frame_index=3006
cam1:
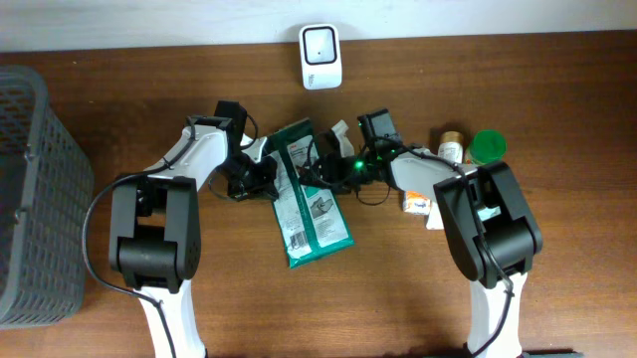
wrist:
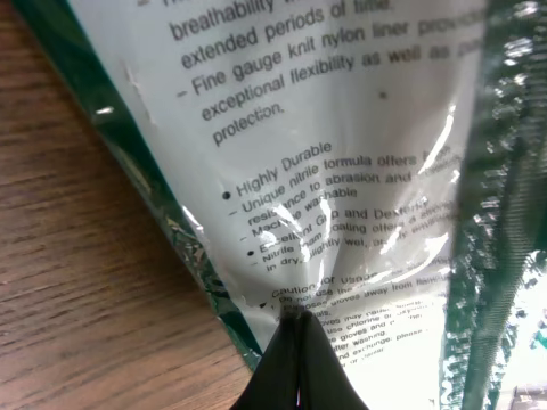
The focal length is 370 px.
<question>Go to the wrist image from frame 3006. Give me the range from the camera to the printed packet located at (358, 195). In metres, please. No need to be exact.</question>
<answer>0.08</answer>
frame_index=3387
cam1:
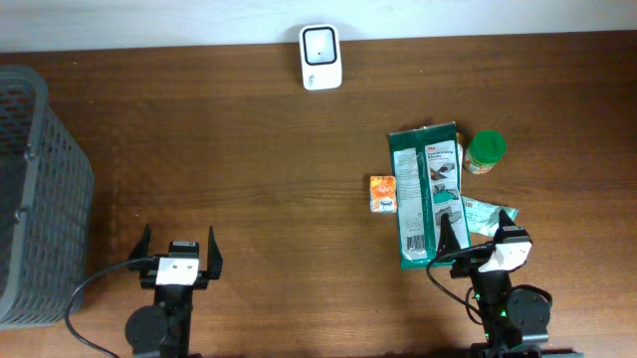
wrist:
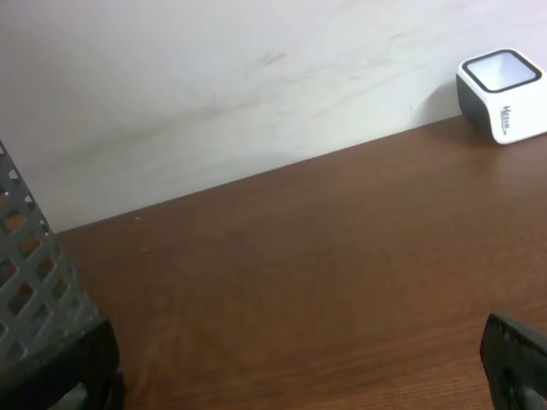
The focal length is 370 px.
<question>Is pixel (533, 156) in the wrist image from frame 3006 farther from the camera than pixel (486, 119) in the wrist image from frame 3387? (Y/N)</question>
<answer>N</answer>
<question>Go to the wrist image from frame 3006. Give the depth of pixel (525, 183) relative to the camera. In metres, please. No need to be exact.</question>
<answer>0.09</answer>
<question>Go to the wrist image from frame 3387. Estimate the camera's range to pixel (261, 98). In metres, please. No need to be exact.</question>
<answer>0.59</answer>
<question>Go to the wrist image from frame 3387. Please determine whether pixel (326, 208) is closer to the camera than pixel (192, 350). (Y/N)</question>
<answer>N</answer>
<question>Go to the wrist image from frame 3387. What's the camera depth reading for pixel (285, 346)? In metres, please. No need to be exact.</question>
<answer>0.31</answer>
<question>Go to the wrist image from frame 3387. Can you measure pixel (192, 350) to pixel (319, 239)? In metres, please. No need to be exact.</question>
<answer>0.18</answer>
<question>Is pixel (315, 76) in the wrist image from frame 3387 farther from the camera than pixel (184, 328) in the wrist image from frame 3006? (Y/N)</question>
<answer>Y</answer>
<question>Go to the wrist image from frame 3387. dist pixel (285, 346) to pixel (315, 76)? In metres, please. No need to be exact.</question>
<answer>0.41</answer>
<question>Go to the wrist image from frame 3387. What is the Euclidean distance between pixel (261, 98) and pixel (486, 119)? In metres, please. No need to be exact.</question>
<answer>0.33</answer>
